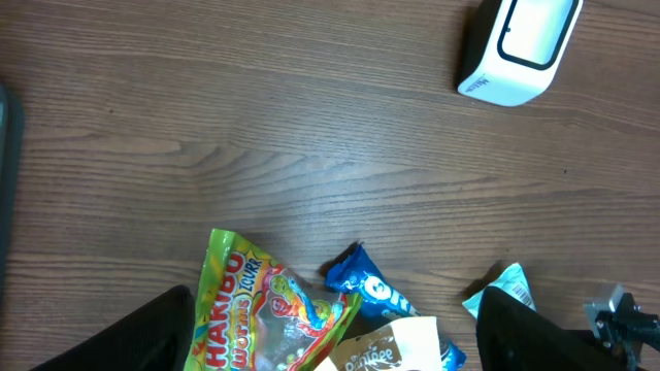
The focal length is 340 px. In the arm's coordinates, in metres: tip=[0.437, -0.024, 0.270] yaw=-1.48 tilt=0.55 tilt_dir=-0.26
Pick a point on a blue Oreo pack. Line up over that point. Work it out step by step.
Blue Oreo pack: at (354, 277)
Spot straight below the gripper: (277, 231)
Offset right in the image ≈ 0.078 m
Offset up in the image ≈ -0.046 m
Image right, in the arm's axes = (cos(yaw), sin(yaw)) = (cos(-1.48), sin(-1.48)) = (0.091, -0.996)
Image up, in the arm's axes = (-sin(yaw), cos(yaw)) = (0.996, 0.091)
Move = offset right × image right + offset up × image up = 0.078 × (0.091, -0.996) + (-0.046) × (0.996, 0.091) = (-0.039, -0.082) m
Target = tip + move = (0.437, -0.024) + (-0.039, -0.082) = (0.398, -0.106) m
Length of the move = √((-0.039)² + (-0.082)²) = 0.091 m
Already lined up (within 0.02 m)? 0.091 ≥ 0.02, so no
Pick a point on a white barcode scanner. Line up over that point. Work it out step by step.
White barcode scanner: at (521, 30)
Spot straight below the gripper: (277, 231)
Offset right in the image ≈ 0.243 m
Offset up in the image ≈ 0.215 m
Image right, in the arm's axes = (cos(yaw), sin(yaw)) = (cos(-1.48), sin(-1.48)) = (0.091, -0.996)
Image up, in the arm's axes = (-sin(yaw), cos(yaw)) = (0.996, 0.091)
Move = offset right × image right + offset up × image up = 0.243 × (0.091, -0.996) + 0.215 × (0.996, 0.091) = (0.236, -0.222) m
Target = tip + move = (0.437, -0.024) + (0.236, -0.222) = (0.673, -0.246) m
Length of the move = √(0.236² + (-0.222)²) = 0.324 m
Already lined up (within 0.02 m)? 0.324 ≥ 0.02, so no
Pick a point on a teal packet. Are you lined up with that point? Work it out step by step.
Teal packet: at (509, 282)
Spot straight below the gripper: (277, 231)
Offset right in the image ≈ 0.278 m
Offset up in the image ≈ -0.063 m
Image right, in the arm's axes = (cos(yaw), sin(yaw)) = (cos(-1.48), sin(-1.48)) = (0.091, -0.996)
Image up, in the arm's axes = (-sin(yaw), cos(yaw)) = (0.996, 0.091)
Move = offset right × image right + offset up × image up = 0.278 × (0.091, -0.996) + (-0.063) × (0.996, 0.091) = (-0.037, -0.283) m
Target = tip + move = (0.437, -0.024) + (-0.037, -0.283) = (0.400, -0.307) m
Length of the move = √((-0.037)² + (-0.283)²) = 0.285 m
Lined up (within 0.02 m)? 0.285 ≥ 0.02, so no
